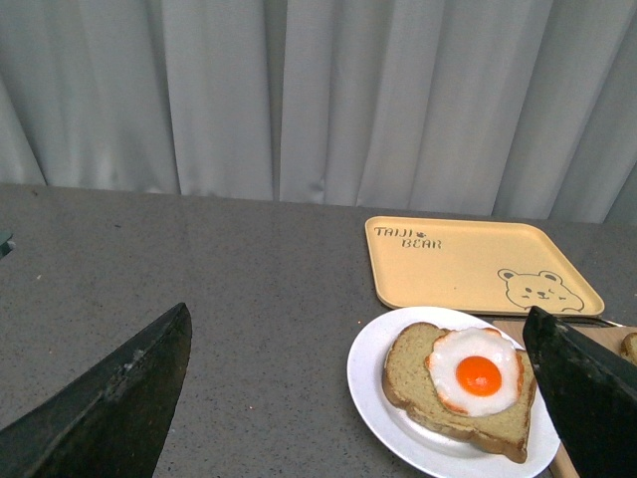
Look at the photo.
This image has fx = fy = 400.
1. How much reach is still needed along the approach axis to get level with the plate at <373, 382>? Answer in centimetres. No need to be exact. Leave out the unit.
19
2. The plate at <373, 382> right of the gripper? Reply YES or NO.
YES
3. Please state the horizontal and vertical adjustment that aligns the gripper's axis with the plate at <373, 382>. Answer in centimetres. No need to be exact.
5 to the right, then 25 down
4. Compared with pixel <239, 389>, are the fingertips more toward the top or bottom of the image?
top
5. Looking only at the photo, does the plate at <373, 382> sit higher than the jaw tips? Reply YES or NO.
NO
